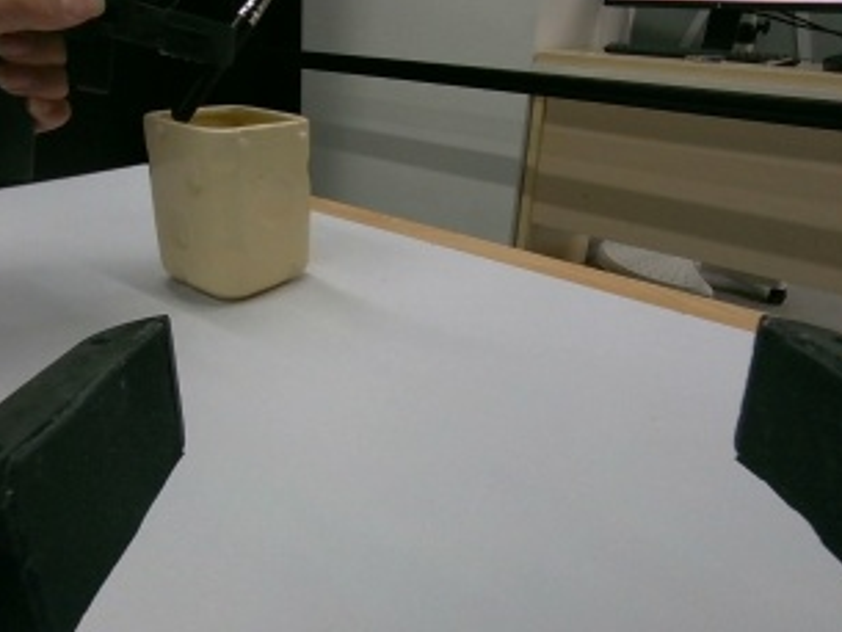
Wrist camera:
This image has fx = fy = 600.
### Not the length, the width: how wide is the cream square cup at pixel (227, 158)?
9.5 cm.

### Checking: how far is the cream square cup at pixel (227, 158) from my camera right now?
34.1 cm.

